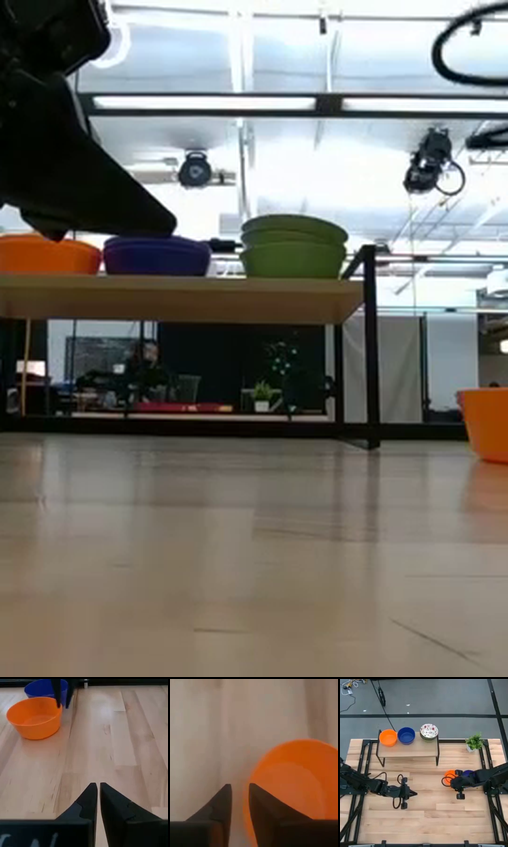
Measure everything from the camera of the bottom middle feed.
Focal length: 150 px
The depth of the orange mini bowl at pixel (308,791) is 178 millimeters.
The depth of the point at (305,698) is 209 millimeters.
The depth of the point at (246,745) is 176 millimeters.
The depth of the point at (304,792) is 177 millimeters.
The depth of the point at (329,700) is 219 millimeters.
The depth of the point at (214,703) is 174 millimeters.
